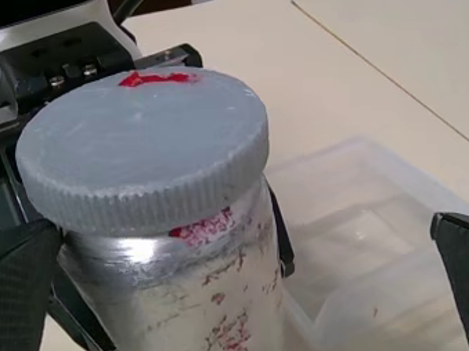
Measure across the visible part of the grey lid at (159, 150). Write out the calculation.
Real span ~ 4.5 cm
Endpoints: (19, 168), (268, 137)
Span in pixels = sqrt((268 - 19)**2 + (168 - 137)**2) = 251 px
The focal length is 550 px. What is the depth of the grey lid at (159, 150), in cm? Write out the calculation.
Distance = focal length * real span / span in pixels = 550 * 4.5 / 251 = 9.9 cm
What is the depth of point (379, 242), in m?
0.31
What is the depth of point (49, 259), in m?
0.09
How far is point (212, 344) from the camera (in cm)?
10.9
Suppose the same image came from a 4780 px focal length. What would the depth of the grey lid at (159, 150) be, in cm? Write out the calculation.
Distance = focal length * real span / span in pixels = 4780 * 4.5 / 251 = 85.7 cm
